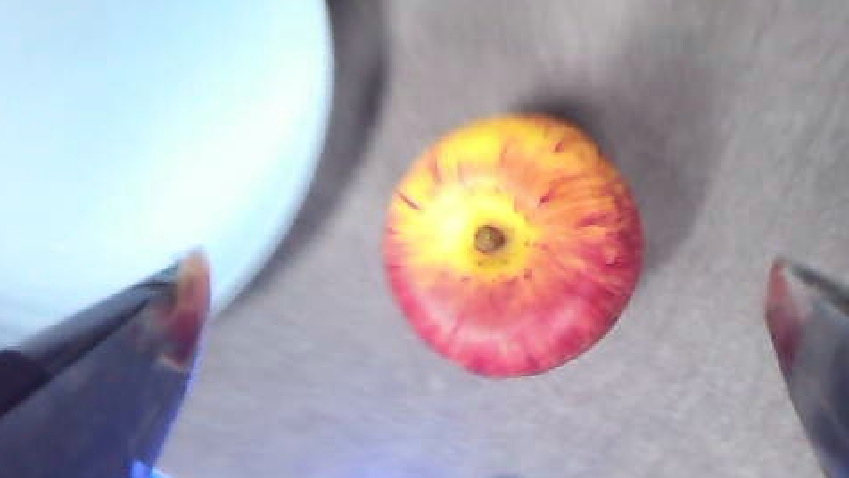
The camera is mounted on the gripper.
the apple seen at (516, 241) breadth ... 6.6 cm.
